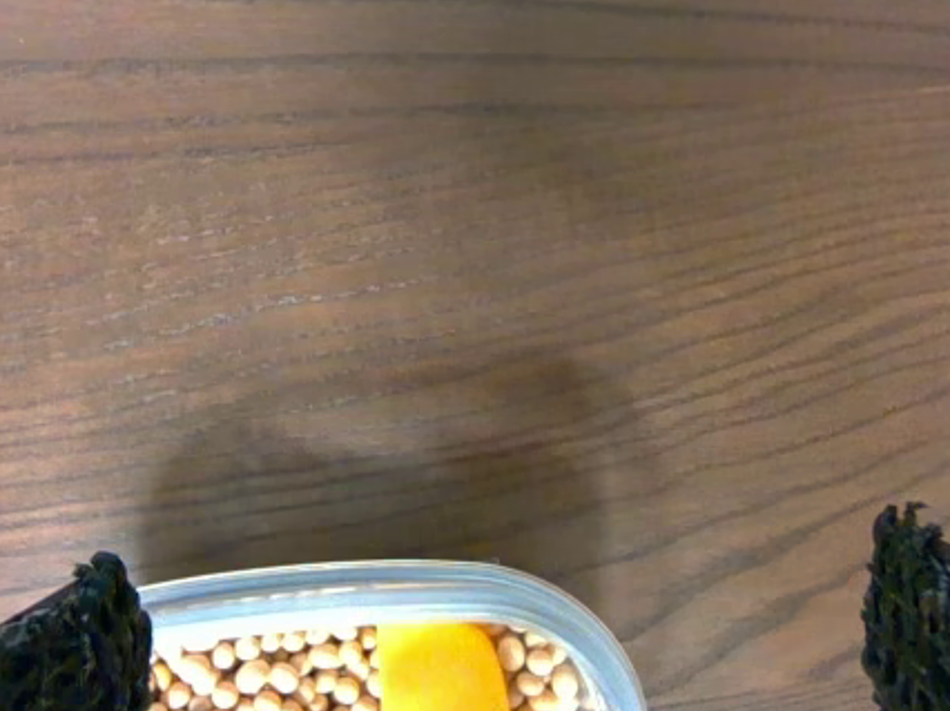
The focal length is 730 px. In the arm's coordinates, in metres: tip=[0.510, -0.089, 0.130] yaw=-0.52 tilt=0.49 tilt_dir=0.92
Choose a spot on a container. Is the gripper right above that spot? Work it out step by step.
Container: pixel (380, 591)
Going straight down, the gripper lands at: (456, 486)
Error right in the picture ≈ -0.018 m
Error up in the picture ≈ -0.015 m
Picture right, in the arm's axes = (cos(yaw), sin(yaw)) = (cos(-0.52), sin(-0.52)) = (0.868, -0.497)
Picture up, in the arm's axes = (-sin(yaw), cos(yaw)) = (0.497, 0.868)
Move = error right · picture right + error up · picture up = -0.018 · (0.868, -0.497) + (-0.015) · (0.497, 0.868) = (-0.023, -0.004) m
New position = tip + move = (0.510, -0.089) + (-0.023, -0.004) = (0.487, -0.093) m
Distance to move = √((-0.023)² + (-0.004)²) = 0.023 m
Lined up (within 0.02 m)? 0.023 ≥ 0.02, so no
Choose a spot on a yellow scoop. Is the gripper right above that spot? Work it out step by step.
Yellow scoop: pixel (442, 680)
Going straight down, the gripper lands at: (456, 486)
Error right in the picture ≈ -0.004 m
Error up in the picture ≈ -0.037 m
Picture right, in the arm's axes = (cos(yaw), sin(yaw)) = (cos(-0.52), sin(-0.52)) = (0.868, -0.497)
Picture up, in the arm's axes = (-sin(yaw), cos(yaw)) = (0.497, 0.868)
Move = error right · picture right + error up · picture up = -0.004 · (0.868, -0.497) + (-0.037) · (0.497, 0.868) = (-0.022, -0.030) m
New position = tip + move = (0.510, -0.089) + (-0.022, -0.030) = (0.488, -0.119) m
Distance to move = √((-0.022)² + (-0.030)²) = 0.037 m
Lined up (within 0.02 m)? 0.037 ≥ 0.02, so no
